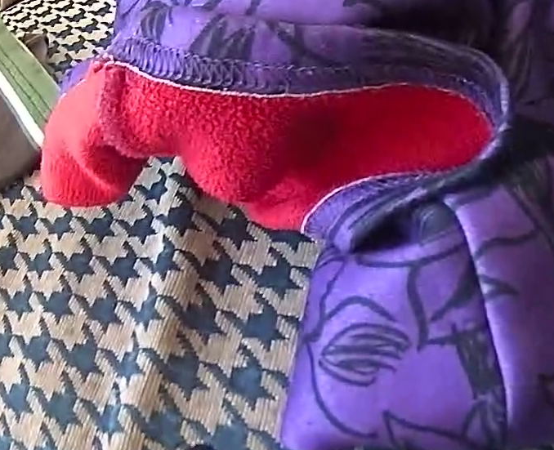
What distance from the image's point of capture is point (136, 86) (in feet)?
0.538

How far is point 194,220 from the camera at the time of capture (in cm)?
25.3

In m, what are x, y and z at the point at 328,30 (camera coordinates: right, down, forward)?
(0.011, -0.047, 0.142)

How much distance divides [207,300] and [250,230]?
3.5 centimetres

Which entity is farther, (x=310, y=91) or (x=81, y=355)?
(x=81, y=355)

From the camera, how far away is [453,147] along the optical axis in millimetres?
165

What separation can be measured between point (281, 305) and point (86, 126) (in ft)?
0.304

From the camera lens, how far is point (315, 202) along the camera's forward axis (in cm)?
18.9

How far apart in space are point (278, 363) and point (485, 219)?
3.51 inches

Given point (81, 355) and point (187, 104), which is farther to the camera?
point (81, 355)

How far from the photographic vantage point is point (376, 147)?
0.586ft

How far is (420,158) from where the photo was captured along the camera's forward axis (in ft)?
0.560

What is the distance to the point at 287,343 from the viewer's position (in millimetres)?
205

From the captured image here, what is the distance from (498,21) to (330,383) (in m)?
0.118

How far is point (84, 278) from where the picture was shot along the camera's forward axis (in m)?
0.254

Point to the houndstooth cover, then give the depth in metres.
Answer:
(82, 367), 0.221 metres

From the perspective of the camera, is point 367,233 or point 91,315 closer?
point 367,233

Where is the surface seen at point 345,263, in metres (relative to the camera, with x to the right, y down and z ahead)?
(0.020, 0.011, 0.174)
